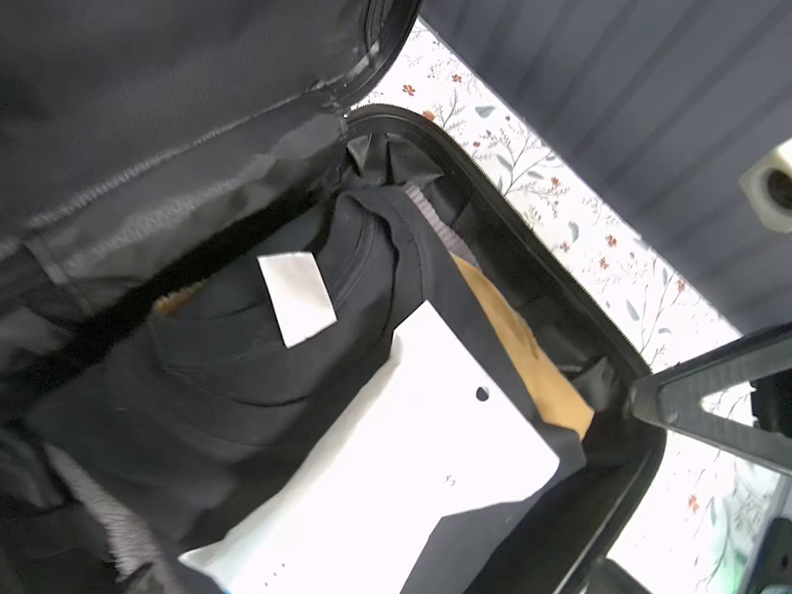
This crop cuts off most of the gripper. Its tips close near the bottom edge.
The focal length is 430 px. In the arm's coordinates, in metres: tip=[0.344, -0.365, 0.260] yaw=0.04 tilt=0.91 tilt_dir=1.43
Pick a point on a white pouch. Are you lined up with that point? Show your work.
White pouch: at (378, 472)
Spot straight below the gripper: (313, 567)
Offset right in the image ≈ 0.028 m
Offset up in the image ≈ 0.038 m
Image right, in the arm's axes = (cos(yaw), sin(yaw)) = (cos(0.04), sin(0.04)) = (0.999, 0.040)
Image up, in the arm's axes = (-sin(yaw), cos(yaw)) = (-0.040, 0.999)
Move = offset right · image right + offset up · image up = 0.028 · (0.999, 0.040) + 0.038 · (-0.040, 0.999) = (0.026, 0.039) m
New position = tip + move = (0.344, -0.365) + (0.026, 0.039) = (0.370, -0.326) m
Distance to move = √(0.026² + 0.039²) = 0.047 m
Lined up (within 0.02 m)? 0.047 ≥ 0.02, so no
